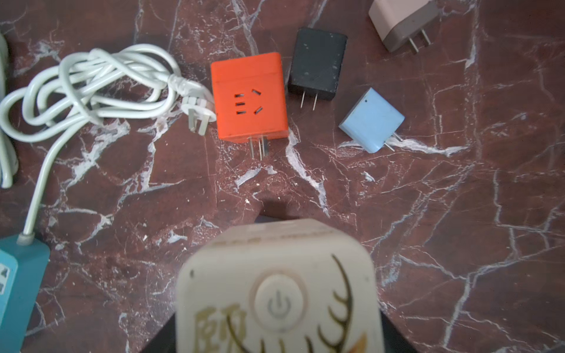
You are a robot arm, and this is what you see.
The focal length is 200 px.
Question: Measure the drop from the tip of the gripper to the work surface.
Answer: ~133 mm

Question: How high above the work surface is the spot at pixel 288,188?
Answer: ~0 mm

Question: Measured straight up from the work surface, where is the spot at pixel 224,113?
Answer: ~59 mm

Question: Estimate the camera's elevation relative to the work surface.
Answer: ~224 mm

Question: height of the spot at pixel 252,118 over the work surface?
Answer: ~60 mm

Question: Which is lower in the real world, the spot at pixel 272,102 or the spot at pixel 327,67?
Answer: the spot at pixel 327,67

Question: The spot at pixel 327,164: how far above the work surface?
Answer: ~0 mm

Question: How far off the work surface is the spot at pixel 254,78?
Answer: ~60 mm

